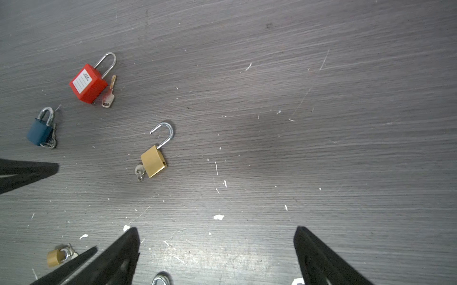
If the key at (108,97) is the target, which direction of camera turn would worsen the aim, left or right?
A) right B) left
A)
Would the right arm have the shorter reach to the blue padlock at (40,131), if arms stood at the photo's left and right edges?
A) yes B) no
B)
